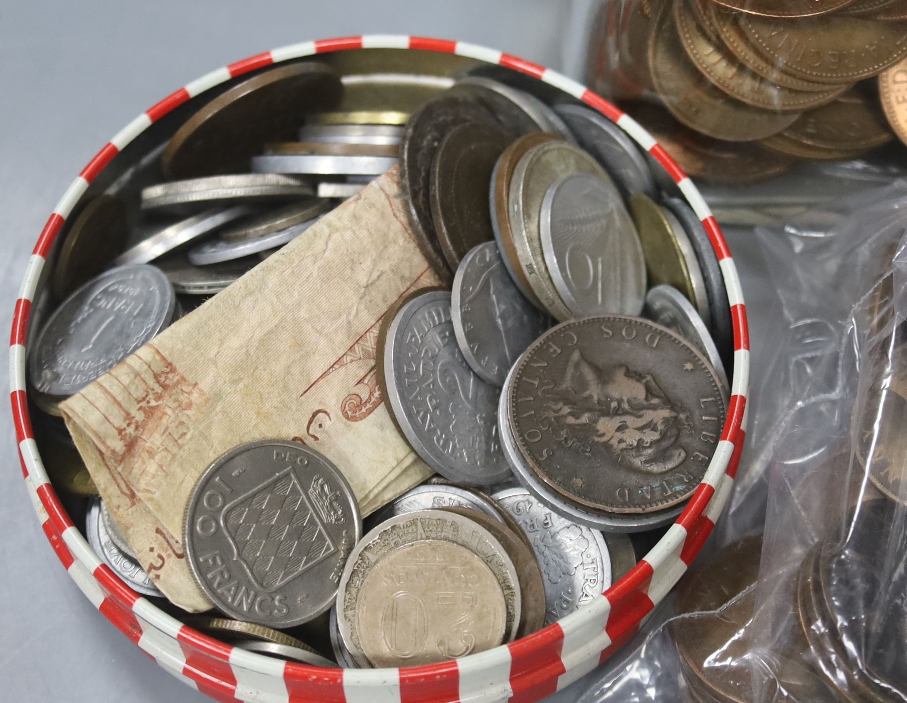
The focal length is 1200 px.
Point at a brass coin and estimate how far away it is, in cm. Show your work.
Location: (249, 120)
Edges: (164, 169), (333, 72)
Apparent span = √((333 - 164)² + (169 - 72)²) = 195 px
True span ≈ 2.9 cm
Depth = focal length · true span / apparent span = 1200 · 2.9 / 195 = 17.8 cm
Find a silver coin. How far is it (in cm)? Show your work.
Location: (442, 394)
Edges: (405, 305), (476, 484)
Apparent span = √((476 - 405)² + (484 - 305)²) = 193 px
True span ≈ 2.6 cm
Depth = focal length · true span / apparent span = 1200 · 2.6 / 193 = 16.2 cm
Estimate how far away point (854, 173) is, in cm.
18.9
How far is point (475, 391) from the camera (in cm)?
16.8
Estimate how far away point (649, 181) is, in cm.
18.4
